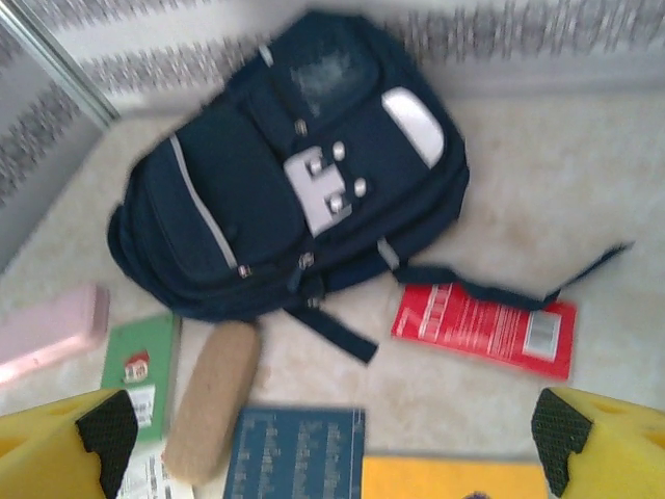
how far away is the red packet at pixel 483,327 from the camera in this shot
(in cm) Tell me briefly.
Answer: The red packet at pixel 483,327 is at a depth of 38.8 cm.
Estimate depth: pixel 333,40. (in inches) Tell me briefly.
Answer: The distance between the lens and pixel 333,40 is 20.7 in.
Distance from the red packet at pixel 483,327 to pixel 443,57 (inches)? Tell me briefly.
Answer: The distance separating pixel 443,57 and the red packet at pixel 483,327 is roughly 15.5 in.
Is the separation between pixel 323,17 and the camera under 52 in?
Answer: yep
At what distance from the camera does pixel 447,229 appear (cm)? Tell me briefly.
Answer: Pixel 447,229 is at a depth of 47.1 cm.
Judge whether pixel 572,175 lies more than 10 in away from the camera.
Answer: yep
